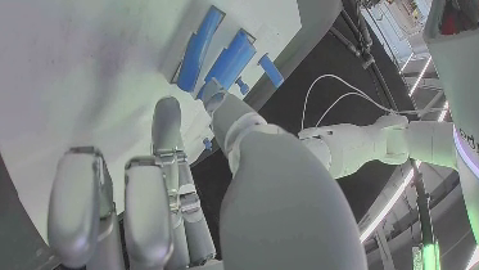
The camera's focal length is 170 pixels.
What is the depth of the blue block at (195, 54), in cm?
10.0
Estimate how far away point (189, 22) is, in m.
0.100
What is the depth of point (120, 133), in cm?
13.6
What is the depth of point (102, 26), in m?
0.063
